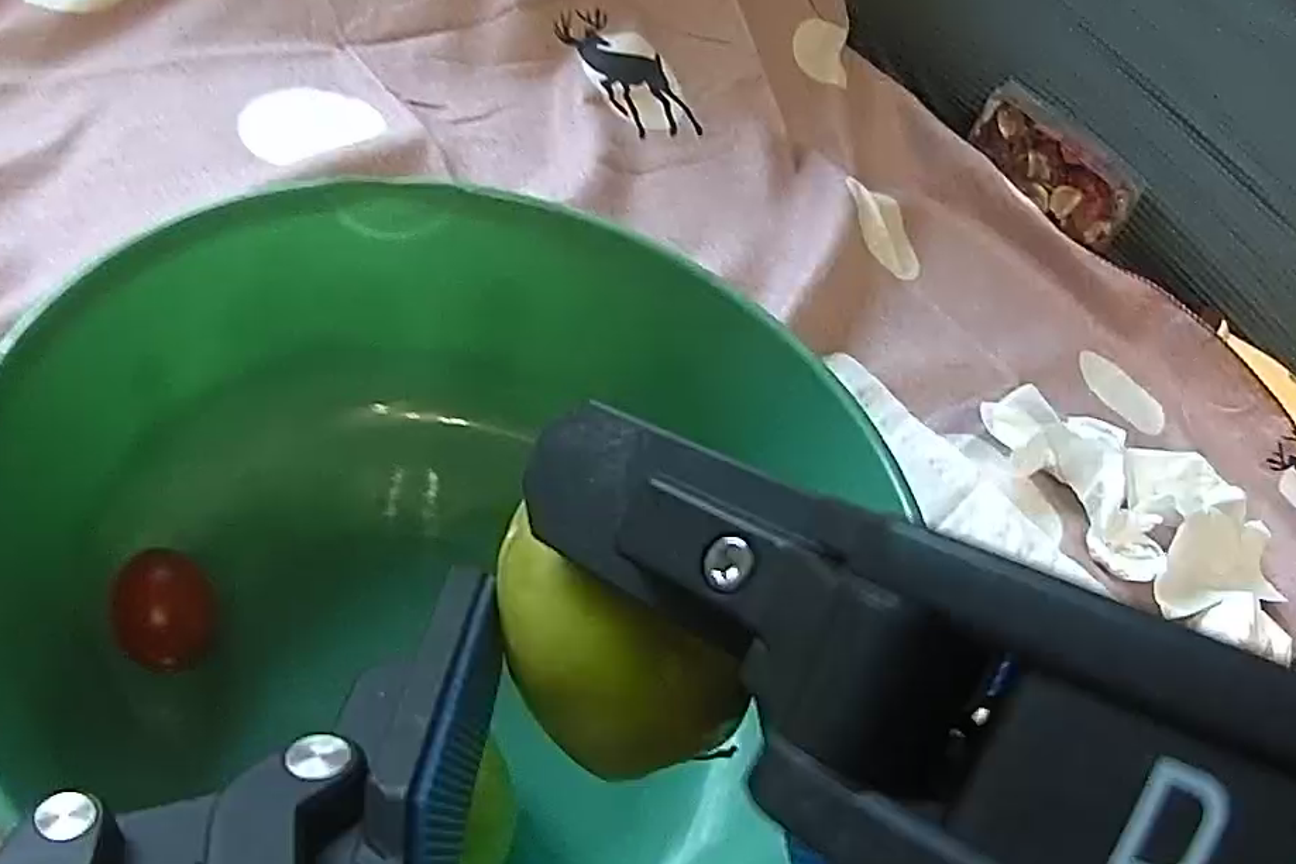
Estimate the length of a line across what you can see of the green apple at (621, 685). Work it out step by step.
Physical span ≈ 3.3 cm
Edge pixels: (498, 598), (710, 748)
Span in pixels = √((710 − 498)² + (748 − 598)²) = 260 px
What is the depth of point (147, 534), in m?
0.188
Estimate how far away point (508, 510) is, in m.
0.241
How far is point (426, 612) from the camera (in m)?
0.214
